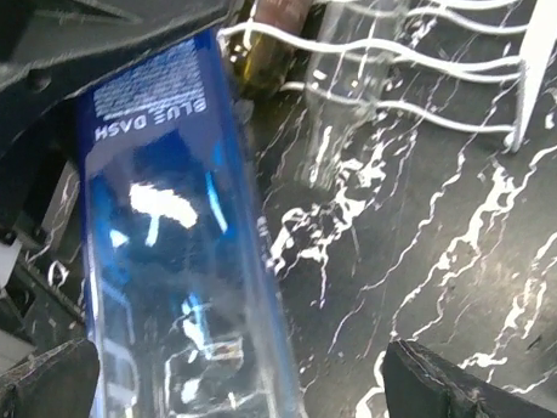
**What advance is still needed to bring the fingertips level with the dark wine bottle? [centimeters]**
about 34 cm

